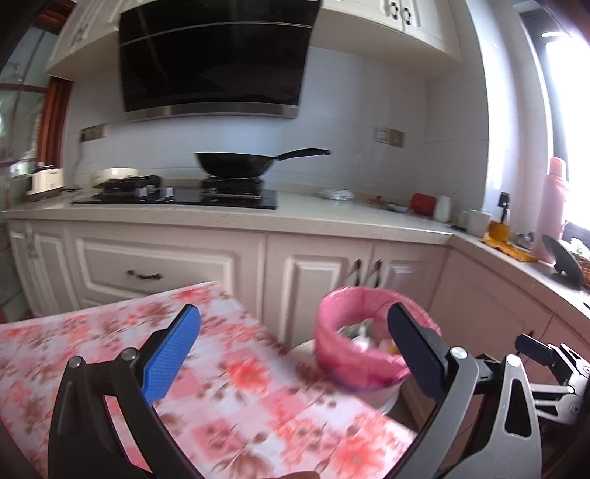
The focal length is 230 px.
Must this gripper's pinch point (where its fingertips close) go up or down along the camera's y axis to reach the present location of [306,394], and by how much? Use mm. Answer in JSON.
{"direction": "down", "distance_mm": 202}

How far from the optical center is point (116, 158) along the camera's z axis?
3.084 feet

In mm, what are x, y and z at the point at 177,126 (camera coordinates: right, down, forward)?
(-596, -593, 941)

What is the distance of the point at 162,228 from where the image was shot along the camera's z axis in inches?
21.20

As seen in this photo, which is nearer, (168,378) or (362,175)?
(168,378)

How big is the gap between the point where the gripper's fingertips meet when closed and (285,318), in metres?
0.58

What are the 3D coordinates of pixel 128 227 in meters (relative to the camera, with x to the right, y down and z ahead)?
(-0.476, -0.042, 0.528)

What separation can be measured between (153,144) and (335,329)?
1192 mm

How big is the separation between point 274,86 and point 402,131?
2.385 feet

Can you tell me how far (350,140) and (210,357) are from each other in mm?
1097

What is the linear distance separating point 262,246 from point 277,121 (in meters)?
0.72

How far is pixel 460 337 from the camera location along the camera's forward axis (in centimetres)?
52.4

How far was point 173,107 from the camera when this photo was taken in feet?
2.70

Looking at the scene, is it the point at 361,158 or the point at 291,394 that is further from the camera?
the point at 361,158

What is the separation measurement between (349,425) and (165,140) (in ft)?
4.27

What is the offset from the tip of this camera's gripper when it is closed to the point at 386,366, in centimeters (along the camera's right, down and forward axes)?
(14.2, 15.5, 15.9)

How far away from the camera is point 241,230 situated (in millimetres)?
560

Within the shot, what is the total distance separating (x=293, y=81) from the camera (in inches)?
31.21

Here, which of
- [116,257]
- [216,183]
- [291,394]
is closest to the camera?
[291,394]

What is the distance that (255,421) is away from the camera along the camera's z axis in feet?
0.78

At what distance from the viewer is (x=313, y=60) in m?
0.89

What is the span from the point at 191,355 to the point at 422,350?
0.38 meters

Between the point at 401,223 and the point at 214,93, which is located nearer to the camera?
the point at 401,223

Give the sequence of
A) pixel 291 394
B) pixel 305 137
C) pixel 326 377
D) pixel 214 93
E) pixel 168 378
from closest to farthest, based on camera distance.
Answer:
pixel 168 378
pixel 291 394
pixel 326 377
pixel 214 93
pixel 305 137

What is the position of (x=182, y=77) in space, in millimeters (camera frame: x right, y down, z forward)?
(-493, -731, 718)

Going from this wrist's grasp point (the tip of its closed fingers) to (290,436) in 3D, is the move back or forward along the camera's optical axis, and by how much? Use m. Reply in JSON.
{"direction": "forward", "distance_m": 0.090}

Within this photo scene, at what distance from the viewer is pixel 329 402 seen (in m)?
0.28
